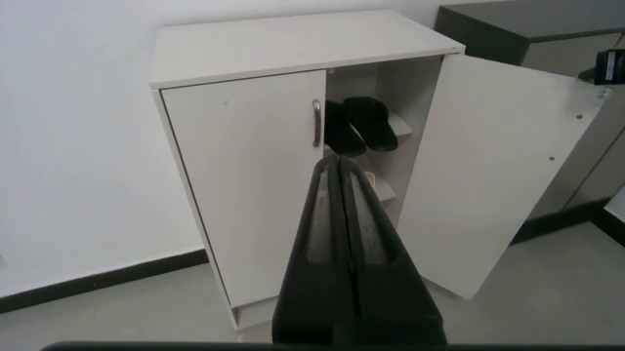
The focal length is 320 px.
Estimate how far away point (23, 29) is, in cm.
53.7
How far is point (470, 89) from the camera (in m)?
0.544
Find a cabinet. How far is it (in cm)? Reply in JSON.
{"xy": [293, 44], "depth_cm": 50.5}
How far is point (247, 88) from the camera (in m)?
0.433
